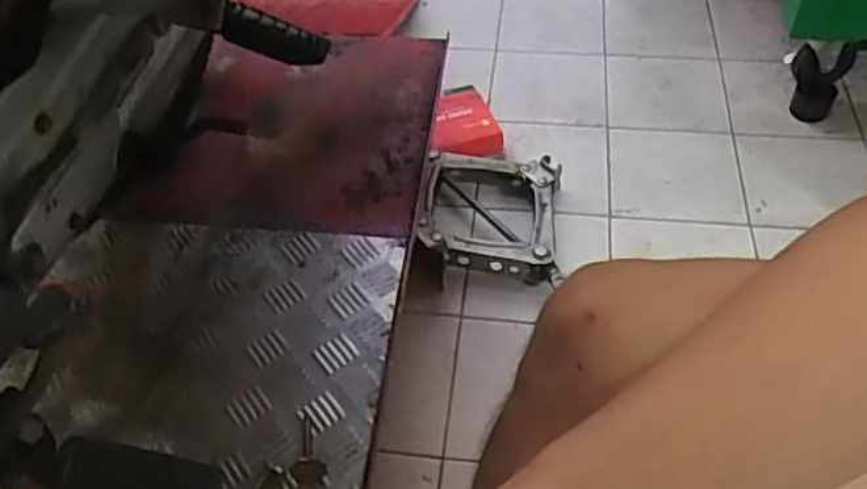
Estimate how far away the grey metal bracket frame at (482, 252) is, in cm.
105.3
